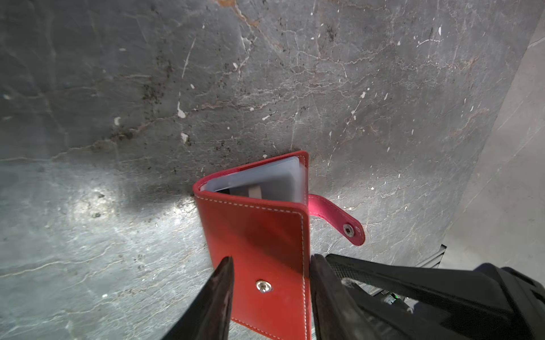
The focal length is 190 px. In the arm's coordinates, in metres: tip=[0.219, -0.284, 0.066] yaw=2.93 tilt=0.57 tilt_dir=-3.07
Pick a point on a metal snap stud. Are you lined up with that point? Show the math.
Metal snap stud: at (263, 286)
Going straight down, the gripper lands at: (263, 261)
Offset right in the image ≈ 0.001 m
Offset up in the image ≈ -0.020 m
Image right, in the arm's axes = (cos(yaw), sin(yaw)) = (cos(2.93), sin(2.93)) = (-0.978, 0.210)
Image up, in the arm's axes = (-sin(yaw), cos(yaw)) = (-0.210, -0.978)
Move = offset right × image right + offset up × image up = 0.001 × (-0.978, 0.210) + (-0.020) × (-0.210, -0.978) = (0.003, 0.020) m
Goal = tip + move = (0.219, -0.284) + (0.003, 0.020) = (0.222, -0.264) m
Distance to move = √(0.003² + 0.020²) = 0.02022 m
Lined up (within 0.02 m)? 0.02022 ≥ 0.02, so no
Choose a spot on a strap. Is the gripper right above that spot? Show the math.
Strap: at (335, 217)
Going straight down, the gripper lands at: (263, 261)
Offset right in the image ≈ 0.077 m
Offset up in the image ≈ -0.012 m (measured in the arm's xy plane; from this camera angle, the point appears above the landing spot)
Image right, in the arm's axes = (cos(yaw), sin(yaw)) = (cos(2.93), sin(2.93)) = (-0.978, 0.210)
Image up, in the arm's axes = (-sin(yaw), cos(yaw)) = (-0.210, -0.978)
Move = offset right × image right + offset up × image up = 0.077 × (-0.978, 0.210) + (-0.012) × (-0.210, -0.978) = (-0.073, 0.028) m
Goal = tip + move = (0.219, -0.284) + (-0.073, 0.028) = (0.146, -0.256) m
Distance to move = √((-0.073)² + 0.028²) = 0.078 m
Lined up (within 0.02 m)? 0.078 ≥ 0.02, so no
